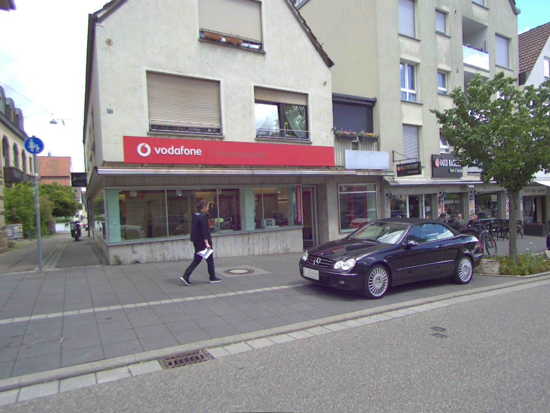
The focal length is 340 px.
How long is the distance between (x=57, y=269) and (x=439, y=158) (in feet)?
52.2

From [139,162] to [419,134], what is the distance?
1234 cm

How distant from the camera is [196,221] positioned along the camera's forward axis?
22.4ft

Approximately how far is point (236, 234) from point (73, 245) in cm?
837

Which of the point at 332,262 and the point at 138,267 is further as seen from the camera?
the point at 138,267

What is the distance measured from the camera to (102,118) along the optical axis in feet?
29.2

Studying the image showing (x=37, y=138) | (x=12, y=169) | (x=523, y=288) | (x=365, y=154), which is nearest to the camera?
(x=523, y=288)

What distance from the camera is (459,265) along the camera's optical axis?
24.8 feet

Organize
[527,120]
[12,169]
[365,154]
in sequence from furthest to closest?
[12,169]
[365,154]
[527,120]

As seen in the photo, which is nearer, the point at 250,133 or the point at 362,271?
the point at 362,271

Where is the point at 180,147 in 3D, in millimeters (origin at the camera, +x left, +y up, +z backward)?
(2581, 1528, -9157)

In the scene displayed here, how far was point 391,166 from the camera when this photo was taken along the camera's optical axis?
1461 centimetres

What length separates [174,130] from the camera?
9.76 m

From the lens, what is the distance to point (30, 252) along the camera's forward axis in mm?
12281

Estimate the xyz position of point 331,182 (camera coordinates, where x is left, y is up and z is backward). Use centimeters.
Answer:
(-216, 89, -1311)

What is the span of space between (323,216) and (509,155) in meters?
6.07

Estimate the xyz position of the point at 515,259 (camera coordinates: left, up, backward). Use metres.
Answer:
(-6.77, -1.42, -9.63)

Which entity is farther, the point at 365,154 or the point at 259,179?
the point at 365,154

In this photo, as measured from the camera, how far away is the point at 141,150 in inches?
341

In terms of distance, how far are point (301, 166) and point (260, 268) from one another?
4684 millimetres

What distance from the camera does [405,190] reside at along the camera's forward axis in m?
15.0

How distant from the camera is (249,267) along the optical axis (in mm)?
8634

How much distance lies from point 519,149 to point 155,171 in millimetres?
9679
